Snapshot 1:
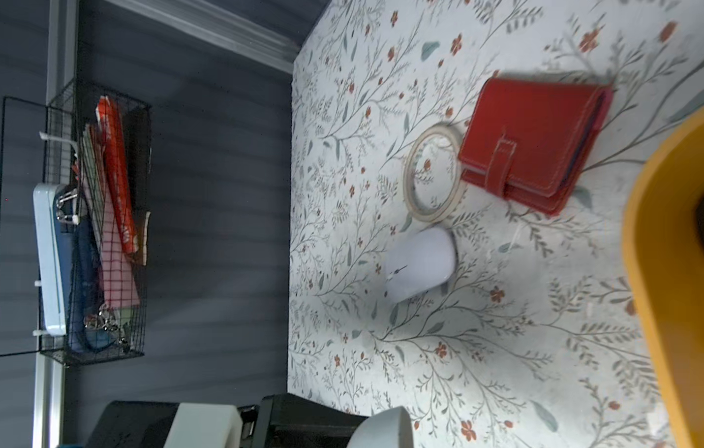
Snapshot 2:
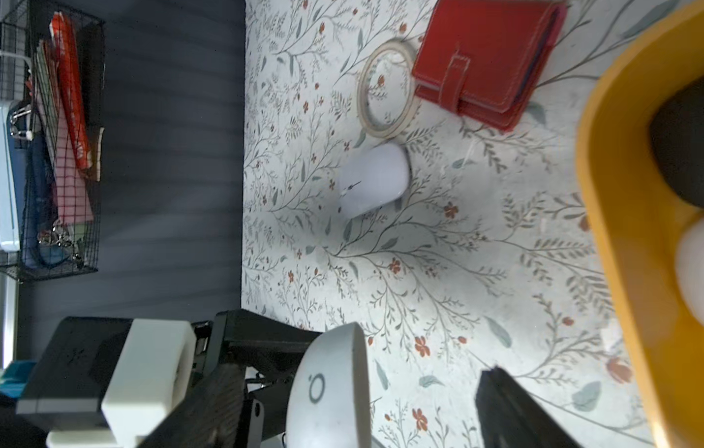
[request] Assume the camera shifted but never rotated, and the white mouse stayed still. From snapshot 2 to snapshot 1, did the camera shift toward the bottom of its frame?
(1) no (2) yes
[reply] (1) no
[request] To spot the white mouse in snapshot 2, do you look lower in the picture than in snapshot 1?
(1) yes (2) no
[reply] (2) no
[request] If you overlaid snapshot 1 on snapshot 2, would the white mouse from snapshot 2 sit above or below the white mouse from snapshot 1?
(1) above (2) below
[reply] (1) above
